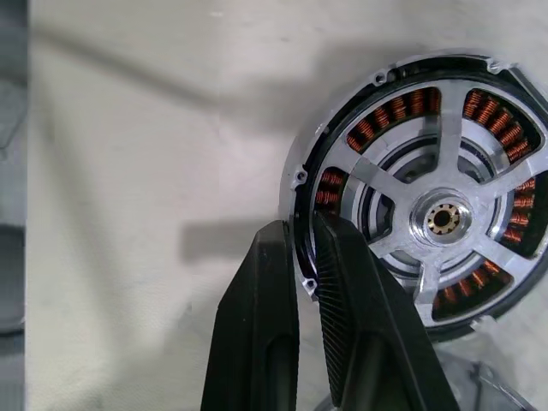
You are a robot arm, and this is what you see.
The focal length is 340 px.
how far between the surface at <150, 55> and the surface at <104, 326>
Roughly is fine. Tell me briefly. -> I'd say 102 millimeters.
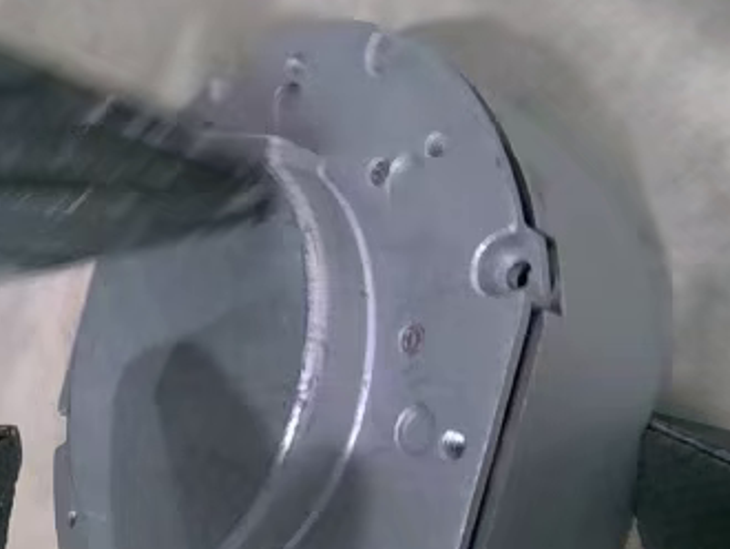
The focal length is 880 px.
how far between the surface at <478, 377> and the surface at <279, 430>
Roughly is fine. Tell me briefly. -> I'd say 24 millimeters.
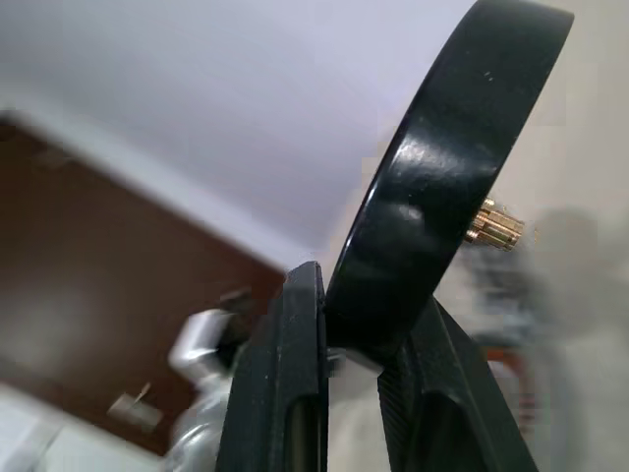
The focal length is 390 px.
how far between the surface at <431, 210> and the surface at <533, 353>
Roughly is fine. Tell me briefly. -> I'd say 176 millimeters.
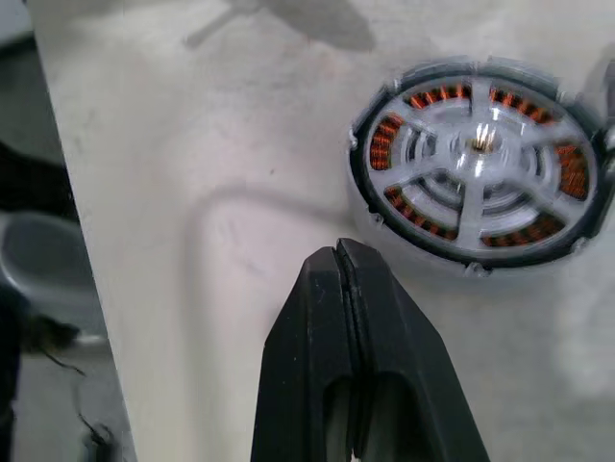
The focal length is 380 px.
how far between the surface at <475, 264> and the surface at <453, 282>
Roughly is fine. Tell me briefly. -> I'd say 25 millimeters.
